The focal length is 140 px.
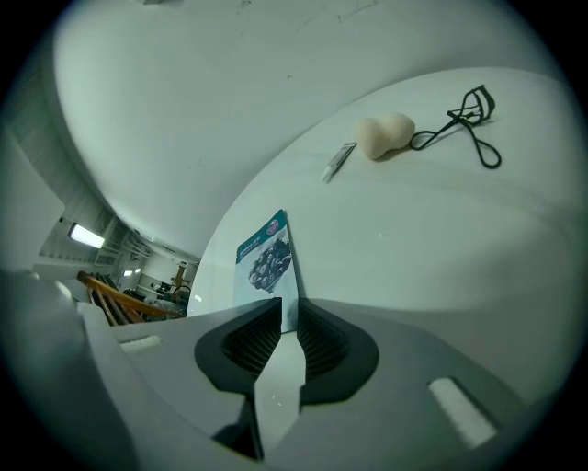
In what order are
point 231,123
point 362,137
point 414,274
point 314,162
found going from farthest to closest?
point 231,123 > point 314,162 > point 362,137 > point 414,274

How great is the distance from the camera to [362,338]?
0.175 feet

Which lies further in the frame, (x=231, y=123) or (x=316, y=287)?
(x=231, y=123)

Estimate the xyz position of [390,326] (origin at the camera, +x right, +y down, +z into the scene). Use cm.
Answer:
(6.7, 6.3, 7.2)

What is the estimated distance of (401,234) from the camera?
80 mm

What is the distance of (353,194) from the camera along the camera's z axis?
0.125 meters

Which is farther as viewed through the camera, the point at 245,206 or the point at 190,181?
the point at 190,181

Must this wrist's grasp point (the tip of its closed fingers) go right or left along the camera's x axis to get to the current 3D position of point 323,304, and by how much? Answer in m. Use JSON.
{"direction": "right", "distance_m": 0.032}

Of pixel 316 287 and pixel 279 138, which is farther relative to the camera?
pixel 279 138

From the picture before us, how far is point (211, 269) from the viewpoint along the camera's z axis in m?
0.310

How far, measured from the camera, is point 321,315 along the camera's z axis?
7.7cm

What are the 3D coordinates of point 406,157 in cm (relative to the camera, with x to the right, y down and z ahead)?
(10.6, -6.8, 9.7)

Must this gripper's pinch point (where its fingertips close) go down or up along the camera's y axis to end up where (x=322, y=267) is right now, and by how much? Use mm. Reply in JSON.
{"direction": "up", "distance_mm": 23}

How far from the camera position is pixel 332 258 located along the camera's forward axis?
0.363 ft

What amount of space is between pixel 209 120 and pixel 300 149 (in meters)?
0.295

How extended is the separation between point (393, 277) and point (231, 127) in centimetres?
47.0

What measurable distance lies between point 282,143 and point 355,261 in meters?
0.378

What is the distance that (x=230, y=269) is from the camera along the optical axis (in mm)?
235

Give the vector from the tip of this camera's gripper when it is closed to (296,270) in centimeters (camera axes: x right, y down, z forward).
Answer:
(1.2, -1.5, 2.5)

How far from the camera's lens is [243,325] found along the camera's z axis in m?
0.066

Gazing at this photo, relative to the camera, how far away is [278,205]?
218mm

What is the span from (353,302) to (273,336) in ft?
0.222

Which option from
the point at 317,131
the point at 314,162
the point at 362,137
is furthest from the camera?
the point at 317,131

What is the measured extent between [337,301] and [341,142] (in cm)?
21.0

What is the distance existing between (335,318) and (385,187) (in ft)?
0.361

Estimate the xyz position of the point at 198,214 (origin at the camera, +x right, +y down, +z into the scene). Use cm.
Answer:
(-62.2, -11.6, 83.4)

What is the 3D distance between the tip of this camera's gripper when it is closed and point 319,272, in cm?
3.6
